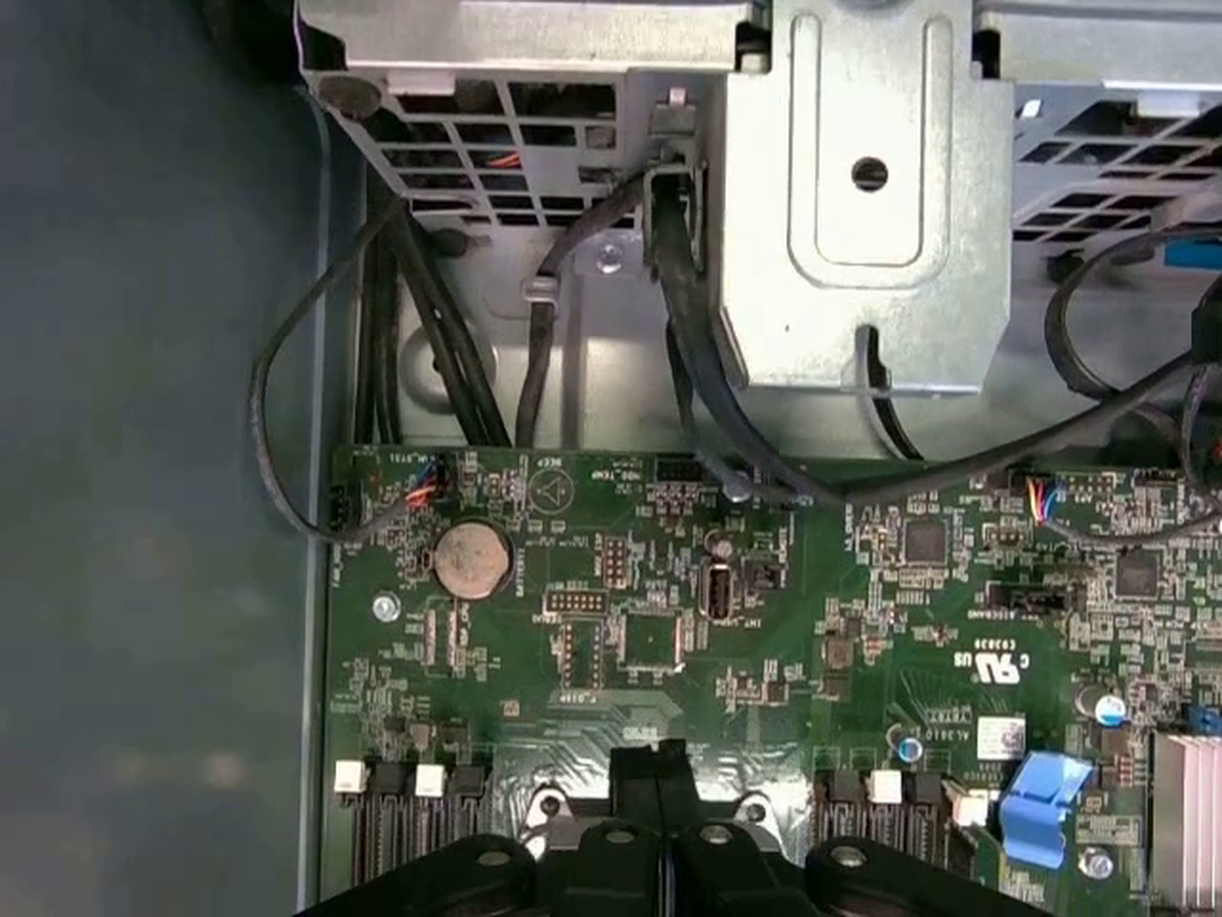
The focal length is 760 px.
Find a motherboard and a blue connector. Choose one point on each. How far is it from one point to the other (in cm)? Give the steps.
Motherboard: pixel (860, 667), depth ≈ 20.5 cm
Blue connector: pixel (1033, 810), depth ≈ 20.0 cm
Offset across the image ≈ 5.9 cm
Depth offset = 20.5 - 20.0 = 0.5 cm
Distance = √(offset across the image² + depth offset²) = √(5.9² + 0.5²) = 5.9 cm
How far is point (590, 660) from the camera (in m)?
0.206
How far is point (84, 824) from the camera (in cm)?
11.7
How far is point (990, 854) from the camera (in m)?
0.177
